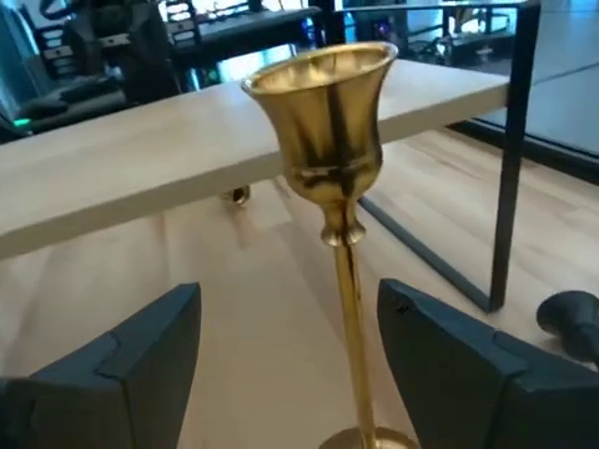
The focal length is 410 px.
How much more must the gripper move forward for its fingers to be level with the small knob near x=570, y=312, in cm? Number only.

9.7

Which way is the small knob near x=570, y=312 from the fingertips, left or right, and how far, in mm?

right by 166

